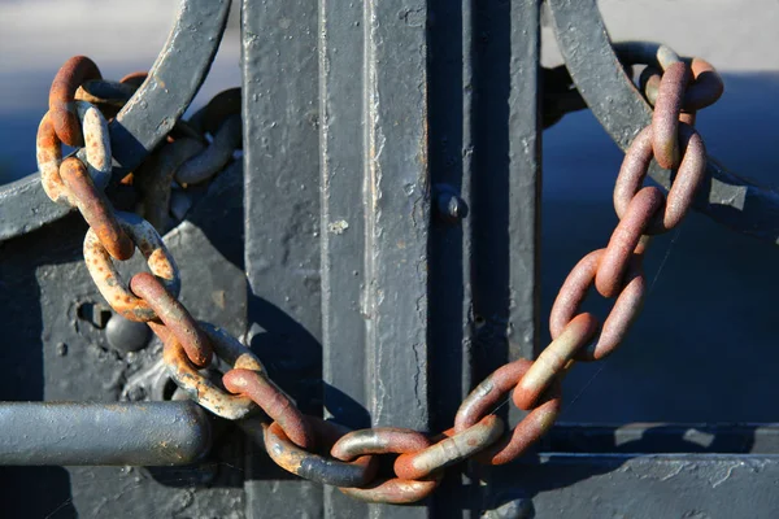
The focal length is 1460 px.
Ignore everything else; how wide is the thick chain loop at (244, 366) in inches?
9

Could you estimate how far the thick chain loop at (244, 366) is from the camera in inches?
25

